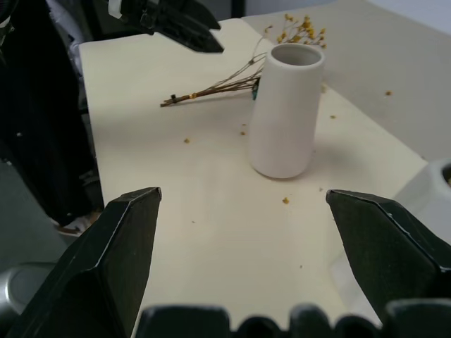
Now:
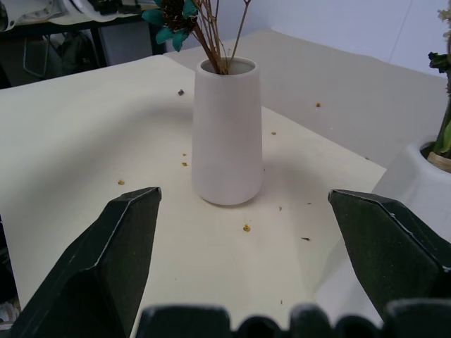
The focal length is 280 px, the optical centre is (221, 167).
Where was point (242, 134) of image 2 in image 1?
[298, 120]
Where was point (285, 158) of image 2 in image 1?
[337, 144]
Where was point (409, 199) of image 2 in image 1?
[419, 207]
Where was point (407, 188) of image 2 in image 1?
[420, 198]
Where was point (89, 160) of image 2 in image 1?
[164, 118]
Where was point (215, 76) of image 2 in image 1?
[282, 66]
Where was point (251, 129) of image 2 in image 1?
[307, 116]
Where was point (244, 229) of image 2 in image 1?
[284, 201]
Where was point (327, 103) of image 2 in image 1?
[398, 93]
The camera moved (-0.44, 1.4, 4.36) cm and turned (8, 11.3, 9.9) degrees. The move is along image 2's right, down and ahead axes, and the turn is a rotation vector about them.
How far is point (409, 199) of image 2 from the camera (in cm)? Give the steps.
In image 1: (419, 207)
Lens distortion: small
Without the rotation = (419, 207) rotated by (-8, -11.3, -9.9) degrees = (355, 214)
Disparity in x = 355 − 409 = -54 px
Pixels from centre = 355 − 221 = 134 px
Depth = (focal length × move right − pixels from centre × move ahead) ÷ disparity = (280 × (-0.44) − 134 × 4.36) ÷ (-54) = (-123.2 − 584.24) ÷ (-54) = -707.44 ÷ (-54) = 13.1 cm
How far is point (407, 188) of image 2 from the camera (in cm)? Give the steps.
In image 1: (420, 198)
Lens distortion: small
Without the rotation = (420, 198) rotated by (-8, -11.3, -9.9) degrees = (354, 205)
Disparity in x = 354 − 407 = -53 px
Pixels from centre = 354 − 221 = 133 px
Depth = (focal length × move right − pixels from centre × move ahead) ÷ disparity = (280 × (-0.44) − 133 × 4.36) ÷ (-53) = (-123.2 − 579.88) ÷ (-53) = -703.08 ÷ (-53) = 13.3 cm
